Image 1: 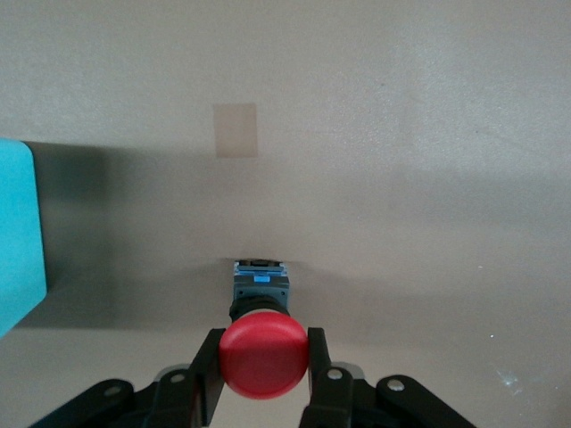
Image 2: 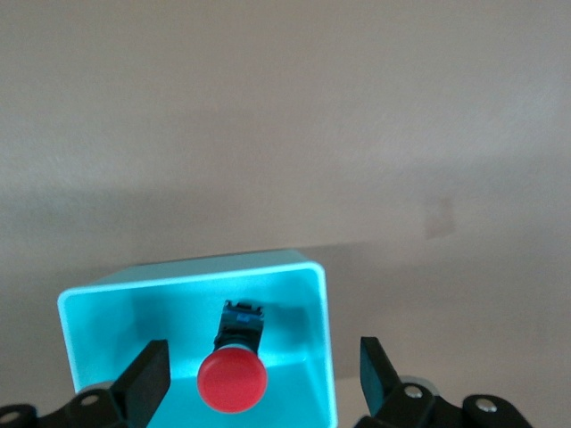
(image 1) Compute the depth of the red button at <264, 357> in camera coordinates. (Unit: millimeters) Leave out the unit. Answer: 137
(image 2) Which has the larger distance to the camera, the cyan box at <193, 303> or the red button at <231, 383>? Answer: cyan box
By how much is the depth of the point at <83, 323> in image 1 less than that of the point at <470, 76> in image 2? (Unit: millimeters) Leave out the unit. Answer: 40
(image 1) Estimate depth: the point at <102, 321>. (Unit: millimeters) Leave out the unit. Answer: 210
